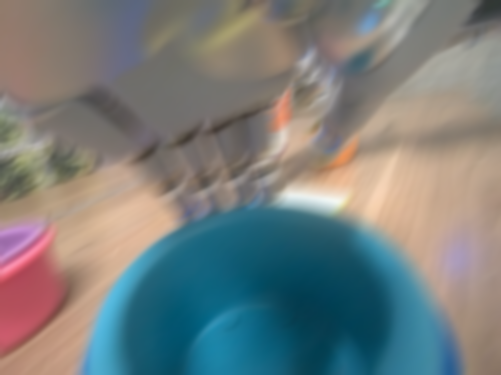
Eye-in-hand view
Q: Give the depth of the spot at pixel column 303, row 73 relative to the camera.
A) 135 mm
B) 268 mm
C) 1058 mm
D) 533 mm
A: B) 268 mm
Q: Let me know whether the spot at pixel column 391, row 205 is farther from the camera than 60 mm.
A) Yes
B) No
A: A) Yes
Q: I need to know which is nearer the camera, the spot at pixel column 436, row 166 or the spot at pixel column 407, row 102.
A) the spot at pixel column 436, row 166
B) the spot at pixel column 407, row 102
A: A) the spot at pixel column 436, row 166
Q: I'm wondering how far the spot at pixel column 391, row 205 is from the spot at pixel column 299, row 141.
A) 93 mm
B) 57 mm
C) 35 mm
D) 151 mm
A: D) 151 mm
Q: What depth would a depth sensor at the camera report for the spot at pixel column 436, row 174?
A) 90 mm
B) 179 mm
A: B) 179 mm
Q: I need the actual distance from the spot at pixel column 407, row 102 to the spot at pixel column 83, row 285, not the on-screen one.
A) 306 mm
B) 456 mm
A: B) 456 mm
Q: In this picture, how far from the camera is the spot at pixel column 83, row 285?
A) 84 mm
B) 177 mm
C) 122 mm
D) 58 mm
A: C) 122 mm
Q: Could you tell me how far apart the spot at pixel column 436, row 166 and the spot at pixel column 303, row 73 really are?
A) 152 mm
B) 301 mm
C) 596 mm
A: A) 152 mm
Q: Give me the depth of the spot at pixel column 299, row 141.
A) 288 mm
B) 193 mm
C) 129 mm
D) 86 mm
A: A) 288 mm
